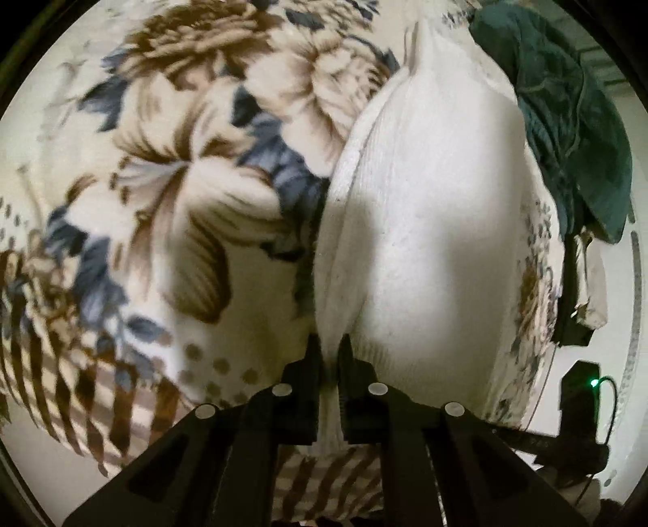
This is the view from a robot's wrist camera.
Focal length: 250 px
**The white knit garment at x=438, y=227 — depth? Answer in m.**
0.176m.

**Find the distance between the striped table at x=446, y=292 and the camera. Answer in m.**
I don't see any striped table in this image.

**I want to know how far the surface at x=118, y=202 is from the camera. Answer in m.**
0.131m.

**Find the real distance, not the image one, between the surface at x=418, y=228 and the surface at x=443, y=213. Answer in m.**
0.034m.

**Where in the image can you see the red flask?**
This photo doesn't show any red flask.

